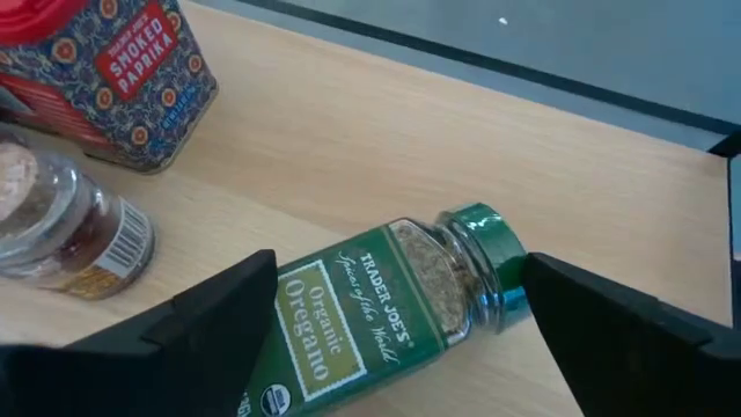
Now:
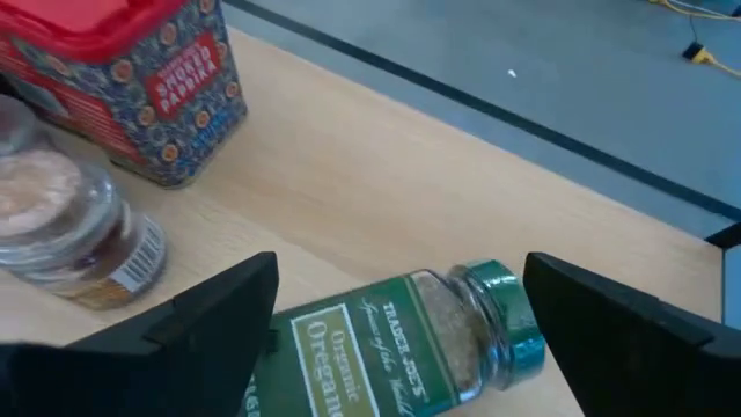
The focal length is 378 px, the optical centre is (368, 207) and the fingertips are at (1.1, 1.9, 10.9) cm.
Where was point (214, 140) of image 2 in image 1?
[186, 118]
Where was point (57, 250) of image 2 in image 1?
[30, 241]
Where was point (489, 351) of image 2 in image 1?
[477, 294]
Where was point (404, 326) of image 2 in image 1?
[384, 275]
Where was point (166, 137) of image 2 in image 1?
[131, 119]
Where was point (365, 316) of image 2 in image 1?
[343, 270]
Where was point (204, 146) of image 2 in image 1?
[176, 125]
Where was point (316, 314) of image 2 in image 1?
[293, 273]
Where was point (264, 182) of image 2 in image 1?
[245, 154]
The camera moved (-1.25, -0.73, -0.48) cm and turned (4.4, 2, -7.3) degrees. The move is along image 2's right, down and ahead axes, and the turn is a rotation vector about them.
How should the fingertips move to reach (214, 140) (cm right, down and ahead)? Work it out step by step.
Same point in image 1: (186, 118)
Lens distortion: small
Corrected for the turn = (186, 118) rotated by (-4.4, -2, 7.3) degrees = (184, 124)
Parallax in x = 184 - 214 = -30 px
Pixels from centre = 184 - 368 = -184 px
Depth = (focal length × move right - pixels from centre × move ahead) / parallax = (378 × (-1.25) - (-184) × (-0.48)) / (-30) = (-472.5 - 88.32) / (-30) = -560.82 / (-30) = 18.7 cm
Right of the camera = (x - centre x) × depth / focal length = (214 - 368) × 18.7 / 378 = -7.6 cm
Down from the camera = (y - centre y) × depth / focal length = (140 - 207) × 18.7 / 378 = -3.3 cm
Offset = (right, down, depth) - fingertips = (-7.6, -3.3, 18.7) - (1.1, 1.9, 10.9) = (-8.7, -5.2, 7.8) cm
Would closing now pinch that exact spot? no
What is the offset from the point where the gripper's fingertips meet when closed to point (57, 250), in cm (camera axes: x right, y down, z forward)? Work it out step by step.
Same point in image 1: (30, 241)
Lens distortion: small
Corrected for the turn = (30, 241) rotated by (-4.4, -2, 7.3) degrees = (0, 226)
Parallax in x = 0 - 57 = -57 px
Pixels from centre = 0 - 368 = -368 px
Depth = (focal length × move right - pixels from centre × move ahead) / parallax = (378 × (-1.25) - (-368) × (-0.48)) / (-57) = (-472.5 - 176.64) / (-57) = -649.14 / (-57) = 11.4 cm
Right of the camera = (x - centre x) × depth / focal length = (57 - 368) × 11.4 / 378 = -9.4 cm
Down from the camera = (y - centre y) × depth / focal length = (250 - 207) × 11.4 / 378 = 1.3 cm
Offset = (right, down, depth) - fingertips = (-9.4, 1.3, 11.4) - (1.1, 1.9, 10.9) = (-10.5, -0.6, 0.5) cm
Would closing now pinch that exact spot? no
